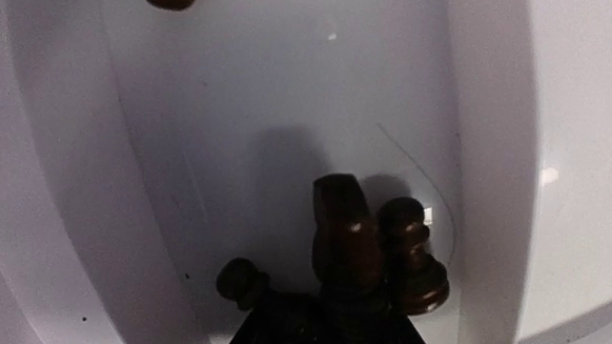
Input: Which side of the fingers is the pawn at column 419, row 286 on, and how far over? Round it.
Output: right by 2 centimeters
